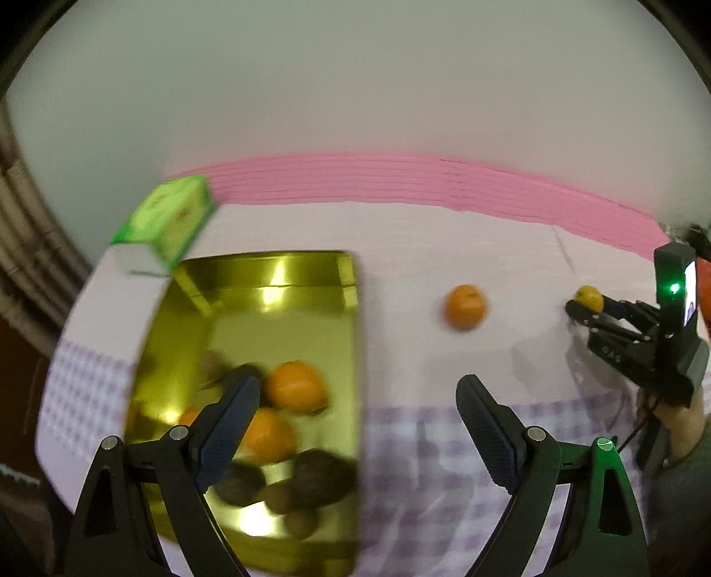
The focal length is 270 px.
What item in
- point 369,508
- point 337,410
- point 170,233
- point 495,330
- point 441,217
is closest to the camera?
point 369,508

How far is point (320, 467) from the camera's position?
14.5cm

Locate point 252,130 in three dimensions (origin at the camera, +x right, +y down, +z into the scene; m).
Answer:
(-0.177, -0.290, 0.376)

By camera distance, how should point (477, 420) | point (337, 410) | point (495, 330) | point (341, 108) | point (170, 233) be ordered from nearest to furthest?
point (477, 420) < point (337, 410) < point (495, 330) < point (170, 233) < point (341, 108)

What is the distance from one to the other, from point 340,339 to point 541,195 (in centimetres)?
39.8

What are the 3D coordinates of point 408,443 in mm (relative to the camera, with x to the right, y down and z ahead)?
(37, 101, 173)

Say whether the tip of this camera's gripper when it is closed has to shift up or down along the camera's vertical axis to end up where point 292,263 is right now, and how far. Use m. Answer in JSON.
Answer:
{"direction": "up", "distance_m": 0.066}

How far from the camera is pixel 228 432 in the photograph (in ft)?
0.250

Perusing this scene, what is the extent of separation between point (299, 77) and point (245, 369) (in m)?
0.405

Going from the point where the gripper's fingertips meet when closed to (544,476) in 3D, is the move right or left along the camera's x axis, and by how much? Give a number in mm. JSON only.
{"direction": "right", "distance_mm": 49}

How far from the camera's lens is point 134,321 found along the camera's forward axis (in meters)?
0.234

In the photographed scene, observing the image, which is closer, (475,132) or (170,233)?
(170,233)

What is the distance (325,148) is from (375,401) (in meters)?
0.398

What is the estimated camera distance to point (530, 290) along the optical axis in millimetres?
249

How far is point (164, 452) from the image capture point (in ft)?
0.180

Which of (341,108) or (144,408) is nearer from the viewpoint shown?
(144,408)

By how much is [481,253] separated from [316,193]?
0.224 m

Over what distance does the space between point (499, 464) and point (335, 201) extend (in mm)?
329

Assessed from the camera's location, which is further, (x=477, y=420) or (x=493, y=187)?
(x=493, y=187)

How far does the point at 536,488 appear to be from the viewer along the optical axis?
4.5 centimetres

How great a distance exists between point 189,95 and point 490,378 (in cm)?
58.4

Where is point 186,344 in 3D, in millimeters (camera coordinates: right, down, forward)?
(-160, 41, 220)

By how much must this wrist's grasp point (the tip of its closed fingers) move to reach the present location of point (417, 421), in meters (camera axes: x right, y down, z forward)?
(0.045, 0.053, 0.052)

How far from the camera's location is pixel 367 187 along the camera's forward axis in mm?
350

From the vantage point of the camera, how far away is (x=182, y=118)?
1.104 ft

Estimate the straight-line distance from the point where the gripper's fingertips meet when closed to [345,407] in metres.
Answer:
0.077

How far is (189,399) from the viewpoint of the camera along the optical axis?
0.191m
